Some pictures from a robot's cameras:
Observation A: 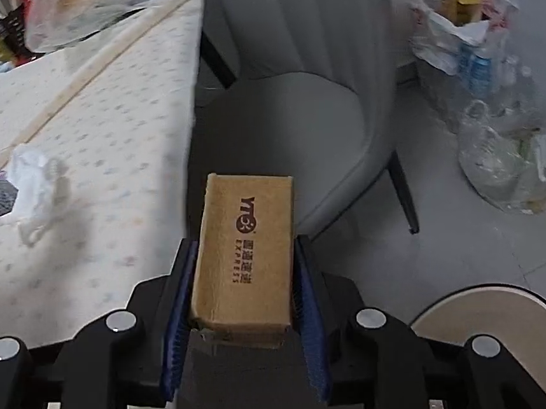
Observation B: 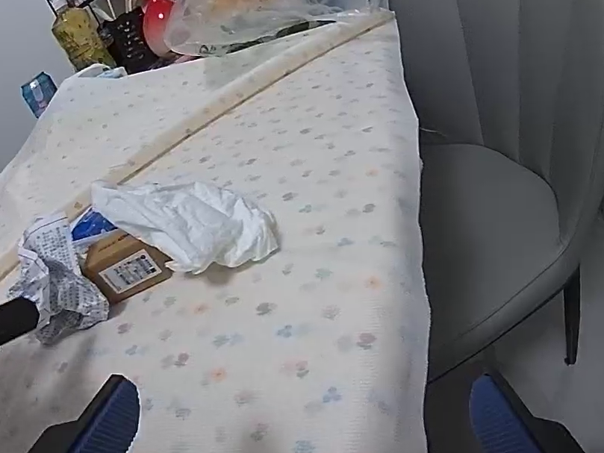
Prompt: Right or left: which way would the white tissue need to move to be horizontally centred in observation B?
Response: Right

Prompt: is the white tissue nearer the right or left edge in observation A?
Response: Left

